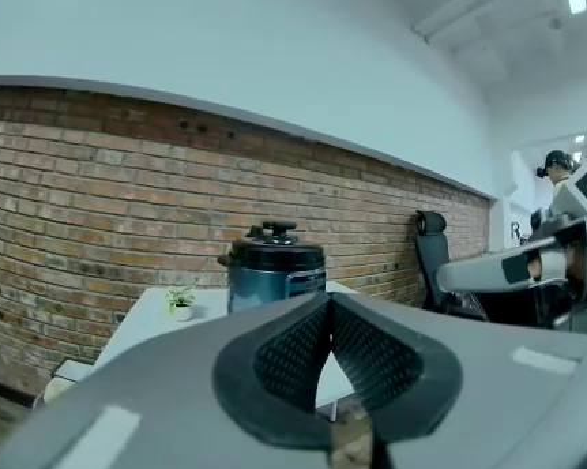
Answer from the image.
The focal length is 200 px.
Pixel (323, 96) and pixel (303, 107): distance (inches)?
5.3
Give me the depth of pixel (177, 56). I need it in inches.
21.2
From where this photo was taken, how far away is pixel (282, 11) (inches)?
25.5
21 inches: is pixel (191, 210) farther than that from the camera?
Yes
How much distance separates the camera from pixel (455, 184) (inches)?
54.0
